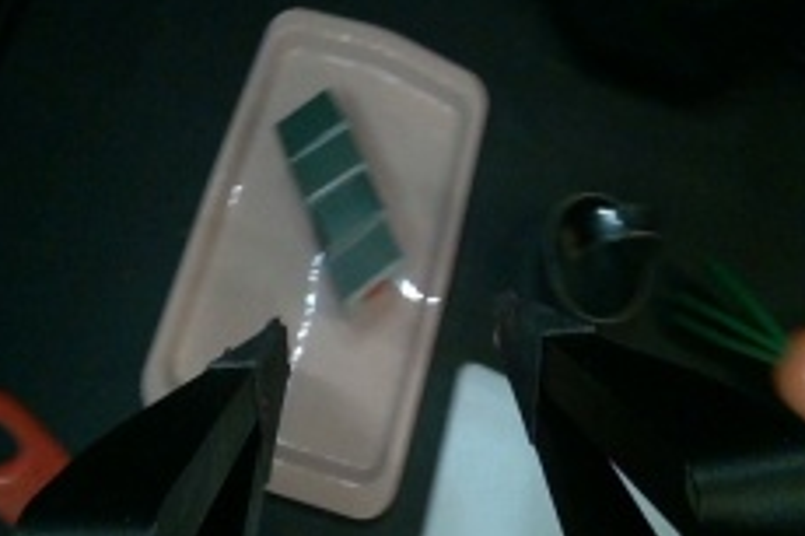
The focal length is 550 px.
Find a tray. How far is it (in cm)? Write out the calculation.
Pixel: (253, 257)
Edges: (198, 217), (443, 299)
Apparent size = √((443 - 198)² + (299 - 217)²) = 258 px
Physical size ≈ 15.6 cm
Depth = focal length × physical size / apparent size = 550 × 15.6 / 258 = 33.3 cm
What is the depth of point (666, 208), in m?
0.348
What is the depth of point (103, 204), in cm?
34.7
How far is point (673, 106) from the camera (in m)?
0.367
